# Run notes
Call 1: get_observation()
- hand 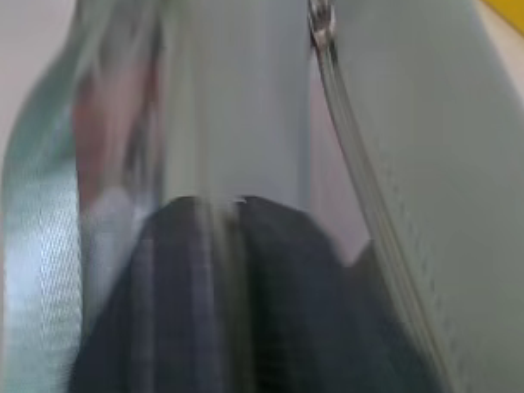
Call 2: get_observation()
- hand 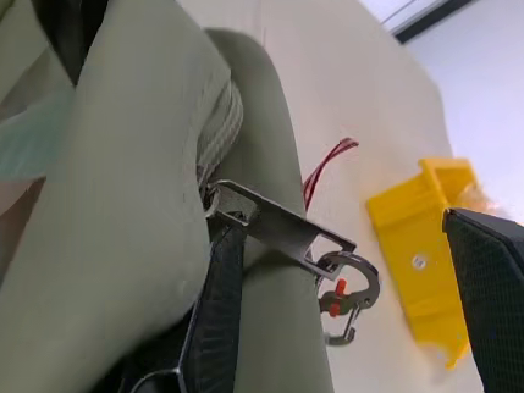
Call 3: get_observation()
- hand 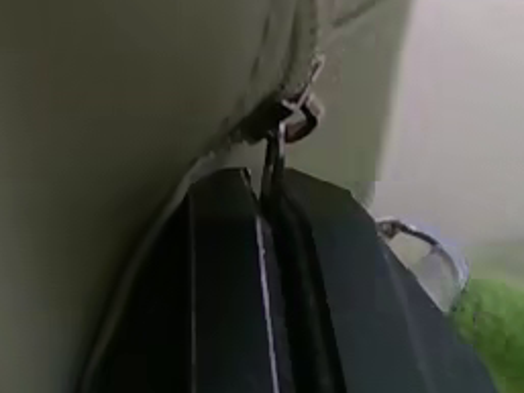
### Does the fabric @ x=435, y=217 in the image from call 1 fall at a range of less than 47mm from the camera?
No

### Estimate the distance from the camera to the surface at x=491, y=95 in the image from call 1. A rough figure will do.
Somewhere near 118mm.

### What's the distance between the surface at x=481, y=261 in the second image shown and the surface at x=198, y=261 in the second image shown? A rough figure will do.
Straight line: 47mm.

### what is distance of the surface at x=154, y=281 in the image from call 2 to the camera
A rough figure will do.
I'd estimate 64mm.

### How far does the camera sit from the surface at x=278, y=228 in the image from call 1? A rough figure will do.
It's 81mm away.

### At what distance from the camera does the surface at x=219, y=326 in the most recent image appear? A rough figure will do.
I'd estimate 64mm.

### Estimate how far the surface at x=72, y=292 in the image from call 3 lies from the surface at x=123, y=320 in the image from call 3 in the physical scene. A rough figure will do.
It comes to 6mm.

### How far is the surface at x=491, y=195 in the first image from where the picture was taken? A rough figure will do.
Roughly 112mm.

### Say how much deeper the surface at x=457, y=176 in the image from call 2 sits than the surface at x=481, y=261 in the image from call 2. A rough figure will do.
381mm.

